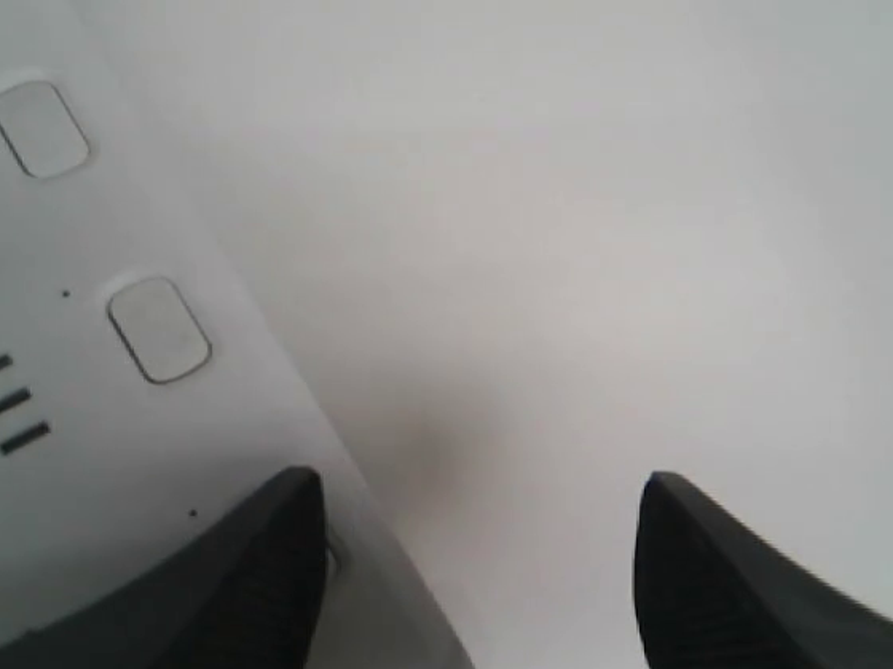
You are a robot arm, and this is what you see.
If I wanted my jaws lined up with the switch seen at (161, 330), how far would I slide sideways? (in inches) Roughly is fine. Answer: left 2 inches
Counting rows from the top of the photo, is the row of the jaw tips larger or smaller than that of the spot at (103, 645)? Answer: smaller
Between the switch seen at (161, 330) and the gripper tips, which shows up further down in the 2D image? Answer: the gripper tips
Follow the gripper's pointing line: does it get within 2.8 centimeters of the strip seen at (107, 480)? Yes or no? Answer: no
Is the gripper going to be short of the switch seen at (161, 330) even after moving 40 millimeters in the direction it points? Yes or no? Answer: no
